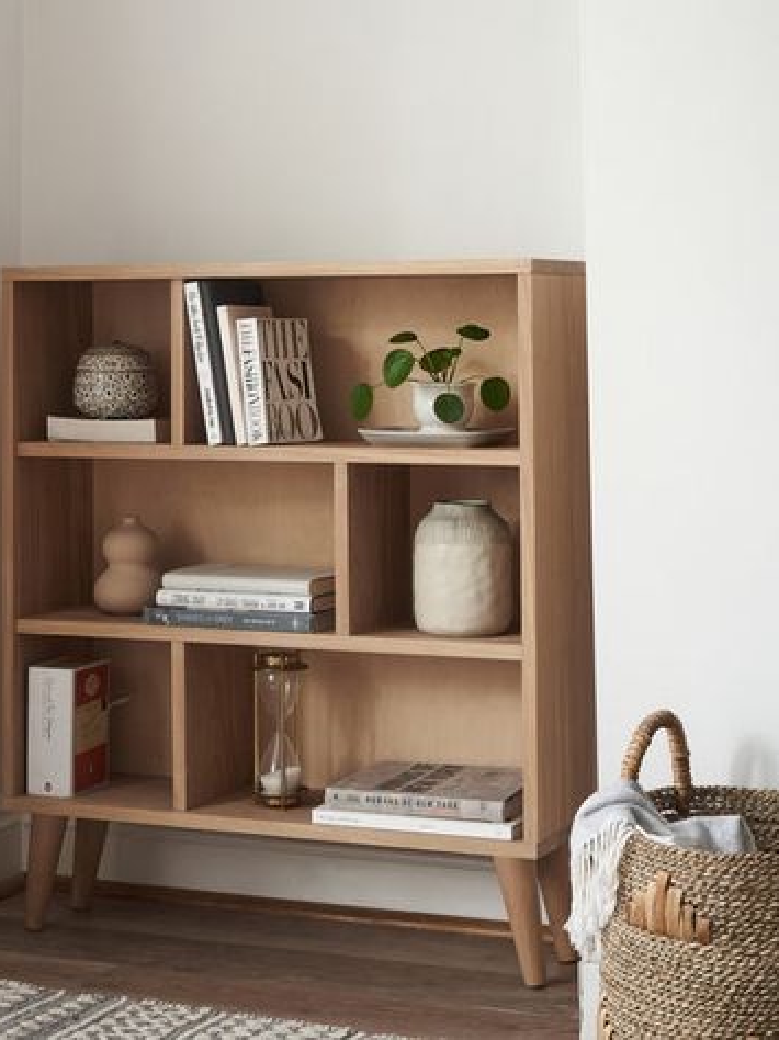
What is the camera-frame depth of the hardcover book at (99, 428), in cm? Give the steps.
Edge pixels: (46, 428), (168, 431)
Actual size parallel to the image plane ≈ 20.0 cm
Apparent size = √((168 - 46)² + (431 - 428)²) = 122 px
Focal length ≈ 1950 px
Distance from the camera = focal length · actual size / apparent size = 1950 · 20.0 / 122 = 319.7 cm
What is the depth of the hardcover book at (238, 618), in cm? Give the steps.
Edge pixels: (144, 617), (334, 621)
Actual size parallel to the image plane ≈ 30.0 cm
Apparent size = √((334 - 144)² + (621 - 617)²) = 190 px
Distance from the camera = focal length · actual size / apparent size = 1950 · 30.0 / 190 = 307.9 cm
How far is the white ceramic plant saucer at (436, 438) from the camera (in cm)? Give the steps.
Edge pixels: (359, 436), (513, 436)
Actual size parallel to the image plane ≈ 23.6 cm
Apparent size = 513 - 359 = 154 px
Distance from the camera = focal length · actual size / apparent size = 1950 · 23.6 / 154 = 298.8 cm
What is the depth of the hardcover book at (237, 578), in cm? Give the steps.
Edge pixels: (162, 577), (334, 581)
Actual size parallel to the image plane ≈ 27.6 cm
Apparent size = √((334 - 162)² + (581 - 577)²) = 172 px
Distance from the camera = focal length · actual size / apparent size = 1950 · 27.6 / 172 = 312.9 cm
